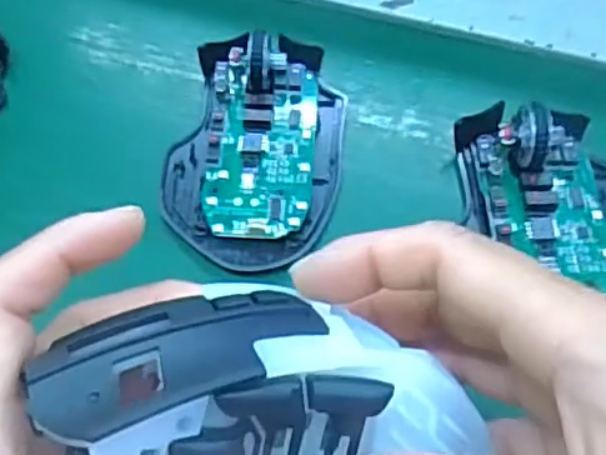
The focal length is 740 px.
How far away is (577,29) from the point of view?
36.7cm

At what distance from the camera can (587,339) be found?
5.88 inches

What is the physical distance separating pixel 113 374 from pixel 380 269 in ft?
0.23

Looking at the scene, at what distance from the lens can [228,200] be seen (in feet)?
1.02

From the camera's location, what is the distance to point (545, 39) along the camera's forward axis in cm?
36.4

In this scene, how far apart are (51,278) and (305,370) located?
66mm

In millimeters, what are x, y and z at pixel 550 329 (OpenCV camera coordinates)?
(51, 21, 155)

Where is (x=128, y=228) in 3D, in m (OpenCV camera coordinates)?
(-0.044, 0.000, 0.184)

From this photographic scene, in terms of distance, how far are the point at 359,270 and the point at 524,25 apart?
23.3 centimetres

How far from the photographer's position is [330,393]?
0.504ft

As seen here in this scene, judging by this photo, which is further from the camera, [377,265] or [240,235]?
[240,235]

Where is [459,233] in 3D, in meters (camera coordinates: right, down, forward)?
(0.037, 0.001, 0.179)

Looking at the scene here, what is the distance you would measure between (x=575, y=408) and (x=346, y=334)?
0.05m

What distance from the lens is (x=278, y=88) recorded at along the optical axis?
0.34 m

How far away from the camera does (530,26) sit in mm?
368

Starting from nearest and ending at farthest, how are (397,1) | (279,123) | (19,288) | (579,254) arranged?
(19,288)
(579,254)
(279,123)
(397,1)

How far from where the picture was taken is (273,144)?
32.3cm

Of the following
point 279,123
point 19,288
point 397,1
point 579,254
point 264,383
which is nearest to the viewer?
point 264,383

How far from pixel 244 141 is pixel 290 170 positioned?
0.03 metres

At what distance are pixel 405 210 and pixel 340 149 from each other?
42 mm

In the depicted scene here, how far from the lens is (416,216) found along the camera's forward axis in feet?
1.03

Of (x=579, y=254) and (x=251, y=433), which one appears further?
(x=579, y=254)

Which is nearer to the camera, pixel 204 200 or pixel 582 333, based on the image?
pixel 582 333
